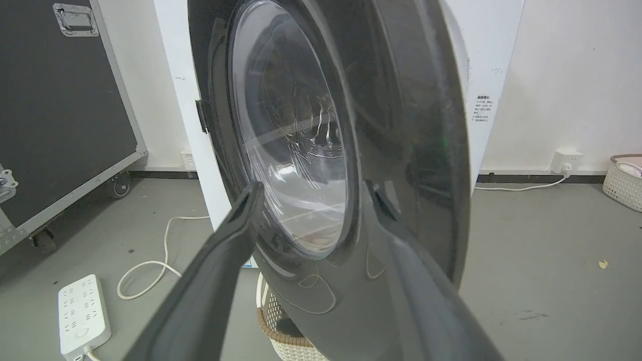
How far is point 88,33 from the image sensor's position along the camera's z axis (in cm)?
85.5

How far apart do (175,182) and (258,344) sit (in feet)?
3.098

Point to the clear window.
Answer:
(291,150)

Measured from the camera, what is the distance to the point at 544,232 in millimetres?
800

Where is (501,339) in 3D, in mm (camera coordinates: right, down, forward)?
(405, 368, 525)

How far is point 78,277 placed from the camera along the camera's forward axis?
71.3 centimetres

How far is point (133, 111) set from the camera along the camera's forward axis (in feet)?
3.578

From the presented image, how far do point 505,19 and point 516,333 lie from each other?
0.647 m

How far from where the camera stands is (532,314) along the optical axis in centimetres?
56.8

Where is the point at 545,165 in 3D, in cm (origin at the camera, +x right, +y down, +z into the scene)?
(98.1, -4.0, 102.8)

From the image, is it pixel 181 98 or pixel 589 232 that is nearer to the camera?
pixel 181 98

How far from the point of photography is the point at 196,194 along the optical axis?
1096mm

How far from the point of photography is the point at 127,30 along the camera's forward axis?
93.2 centimetres

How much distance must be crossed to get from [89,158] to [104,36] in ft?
1.593

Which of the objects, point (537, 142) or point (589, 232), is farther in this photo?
point (537, 142)

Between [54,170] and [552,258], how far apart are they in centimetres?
159.4

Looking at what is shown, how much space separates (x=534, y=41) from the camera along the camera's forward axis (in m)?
0.818

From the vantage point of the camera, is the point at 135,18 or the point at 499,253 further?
the point at 135,18
